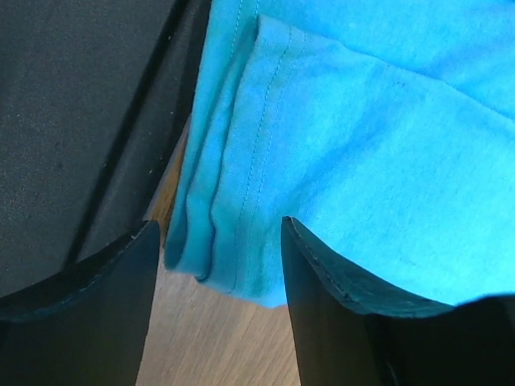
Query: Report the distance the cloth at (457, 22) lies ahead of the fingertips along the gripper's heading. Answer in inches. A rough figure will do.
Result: Roughly 3 inches
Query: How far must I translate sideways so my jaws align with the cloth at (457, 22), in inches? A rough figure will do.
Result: 4 inches right
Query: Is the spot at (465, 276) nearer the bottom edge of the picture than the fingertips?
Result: Yes
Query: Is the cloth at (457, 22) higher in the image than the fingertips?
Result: Yes
